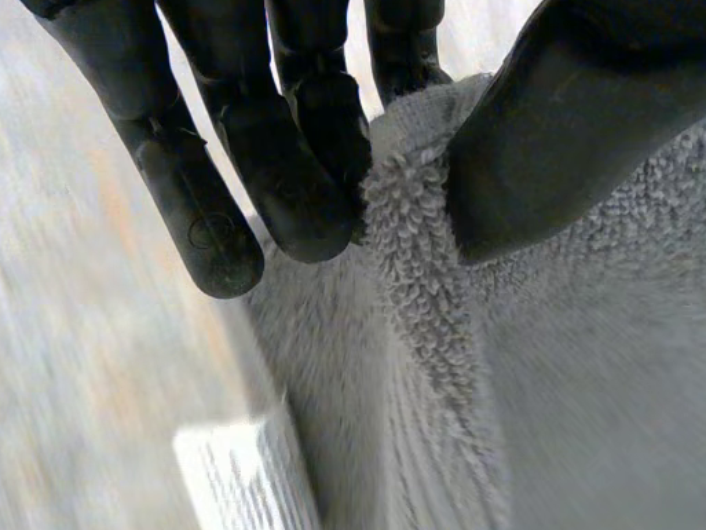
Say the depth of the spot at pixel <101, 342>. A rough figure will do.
51 centimeters
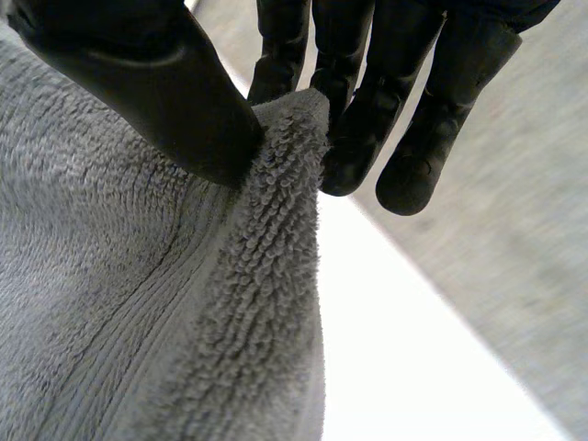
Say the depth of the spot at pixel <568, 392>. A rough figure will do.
54 centimeters
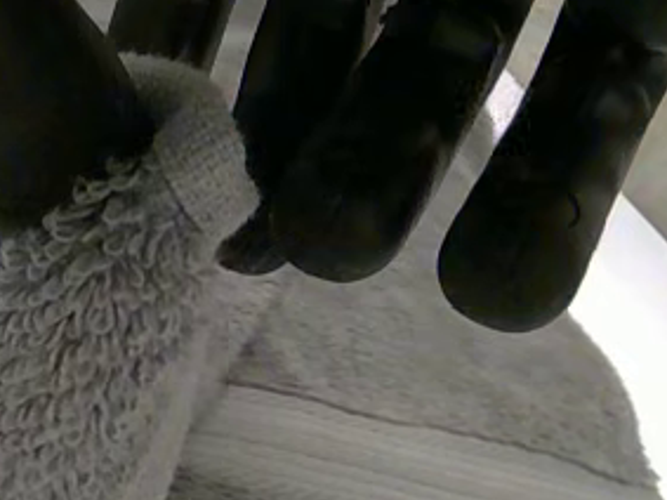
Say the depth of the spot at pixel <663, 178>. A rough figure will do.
72 centimeters
